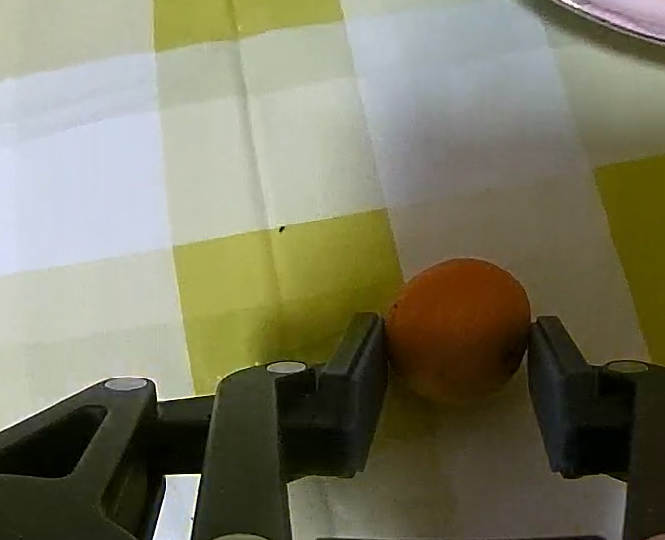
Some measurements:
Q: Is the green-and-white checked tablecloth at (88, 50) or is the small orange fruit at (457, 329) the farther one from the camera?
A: the green-and-white checked tablecloth
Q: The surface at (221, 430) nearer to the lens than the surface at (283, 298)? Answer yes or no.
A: yes
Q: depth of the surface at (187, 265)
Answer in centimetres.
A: 18.4cm
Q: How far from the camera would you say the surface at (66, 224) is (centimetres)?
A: 18.6cm
